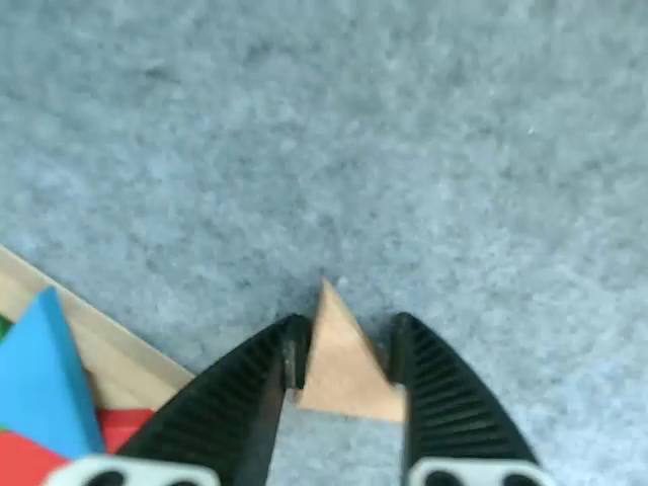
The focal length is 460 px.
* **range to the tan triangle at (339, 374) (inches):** 4
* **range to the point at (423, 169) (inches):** 4
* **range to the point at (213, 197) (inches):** 4
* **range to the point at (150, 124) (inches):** 4
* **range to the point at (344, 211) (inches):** 4
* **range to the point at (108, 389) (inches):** 5
